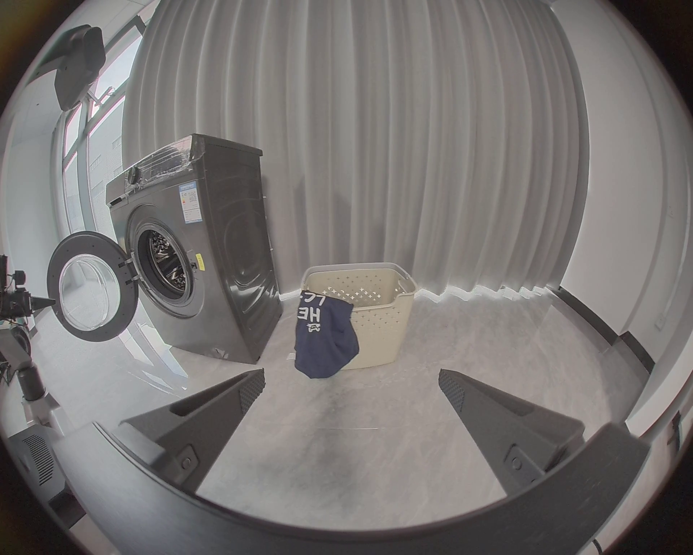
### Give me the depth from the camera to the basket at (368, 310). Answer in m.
0.56m

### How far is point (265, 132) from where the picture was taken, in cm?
74cm

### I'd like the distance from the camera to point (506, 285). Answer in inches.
45in

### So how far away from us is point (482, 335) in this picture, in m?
0.83m

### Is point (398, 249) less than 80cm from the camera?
No

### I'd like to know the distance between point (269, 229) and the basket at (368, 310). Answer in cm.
73cm

